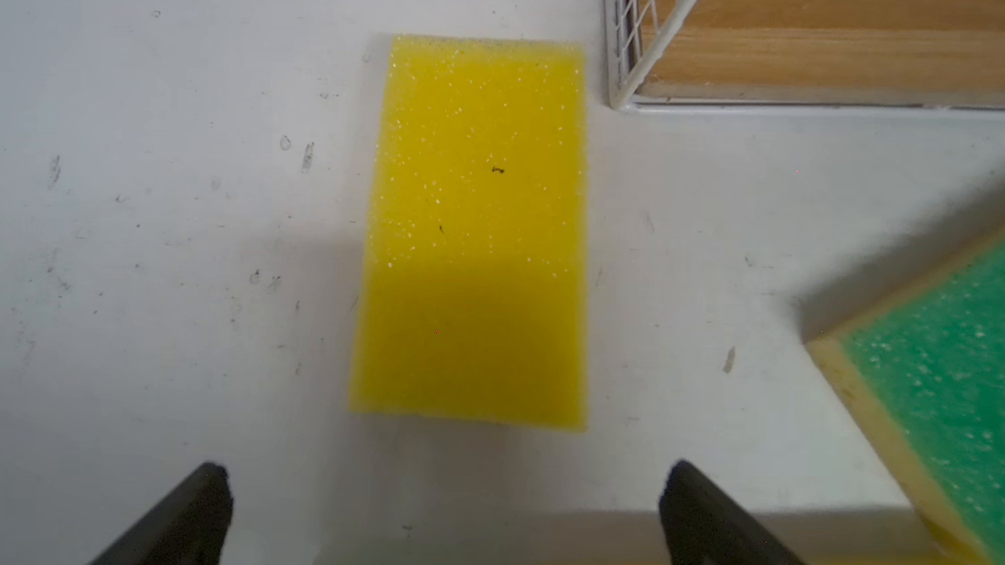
### After an up-down flip of the picture, where would the light green foam sponge seen at [956, 372] sit relative to the yellow foam sponge seen at [473, 305]: left or right?
right

### Which sits closer to the frame's right border: the light green foam sponge seen at [956, 372] or the yellow foam sponge seen at [473, 305]?
the light green foam sponge

